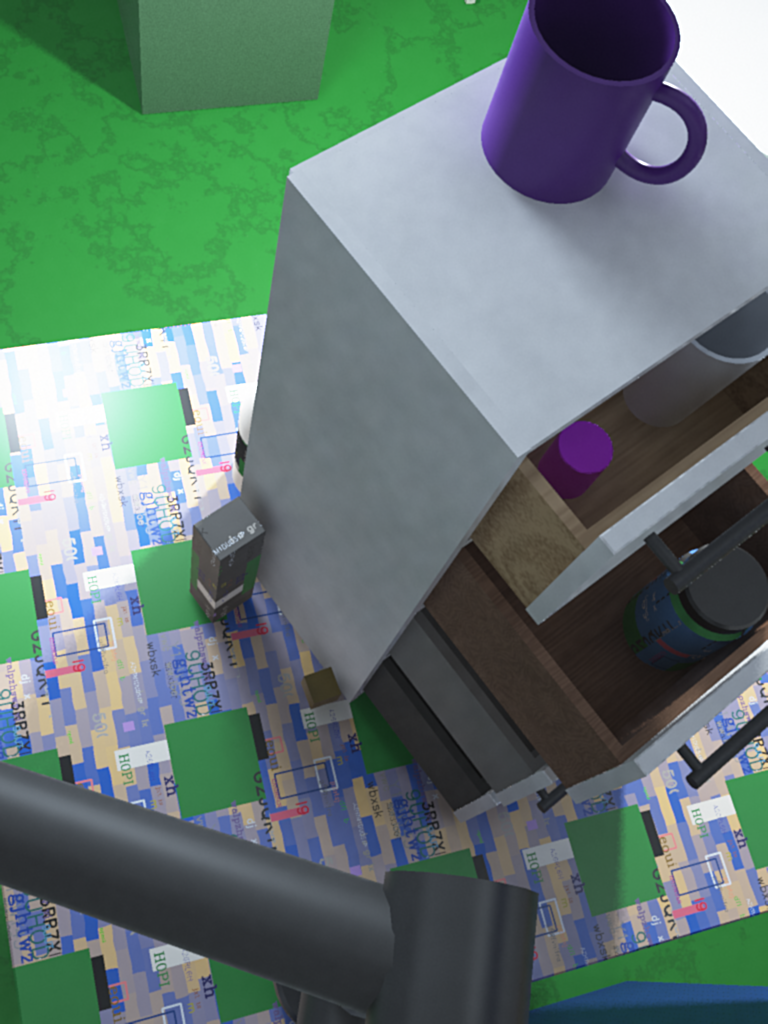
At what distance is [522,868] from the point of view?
1064 mm

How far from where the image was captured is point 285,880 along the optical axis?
0.604 m

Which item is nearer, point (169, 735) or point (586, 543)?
point (586, 543)

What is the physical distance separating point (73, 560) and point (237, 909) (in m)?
0.571

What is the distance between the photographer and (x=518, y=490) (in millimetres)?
615

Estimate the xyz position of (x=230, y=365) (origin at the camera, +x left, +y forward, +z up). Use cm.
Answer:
(16.3, 120.3, 15.5)

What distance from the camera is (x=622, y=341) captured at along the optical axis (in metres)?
0.599

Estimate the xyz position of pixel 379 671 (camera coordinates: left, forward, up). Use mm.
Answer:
(4, 1012, -142)

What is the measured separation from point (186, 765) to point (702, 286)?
2.162ft

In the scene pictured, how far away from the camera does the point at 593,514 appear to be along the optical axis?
2.348 ft

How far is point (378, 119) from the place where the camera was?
7.798 ft

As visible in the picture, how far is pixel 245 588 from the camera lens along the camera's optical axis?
3.498ft

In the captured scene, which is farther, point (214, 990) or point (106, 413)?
point (106, 413)

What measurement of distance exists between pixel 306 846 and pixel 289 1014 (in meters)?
0.143

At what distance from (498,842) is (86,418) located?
1.913 feet

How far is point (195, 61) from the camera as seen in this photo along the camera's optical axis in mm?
2177
